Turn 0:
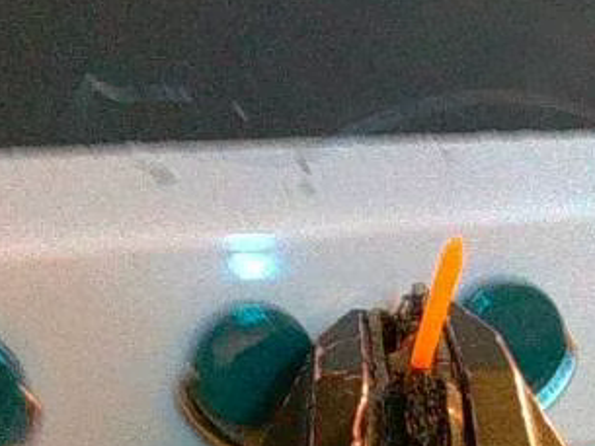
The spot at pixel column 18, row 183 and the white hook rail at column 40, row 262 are 0.5 inches apart.
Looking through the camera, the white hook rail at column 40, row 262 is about 4.5 inches away.
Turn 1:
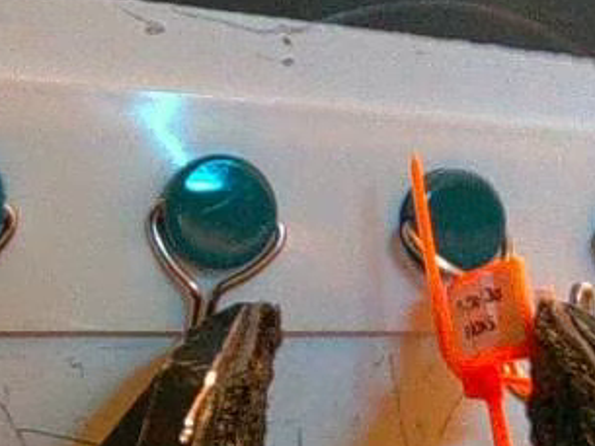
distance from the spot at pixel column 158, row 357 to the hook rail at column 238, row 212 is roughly 1.0 inches
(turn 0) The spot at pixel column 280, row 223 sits 5.0 inches from the camera.
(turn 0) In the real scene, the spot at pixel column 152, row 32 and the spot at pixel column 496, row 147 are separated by 2.4 inches, point to point.
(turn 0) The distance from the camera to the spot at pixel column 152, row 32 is 5.0 inches.
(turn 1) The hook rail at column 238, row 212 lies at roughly 4.7 inches from the camera.
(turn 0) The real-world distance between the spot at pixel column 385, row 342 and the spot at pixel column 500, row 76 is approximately 2.7 inches.
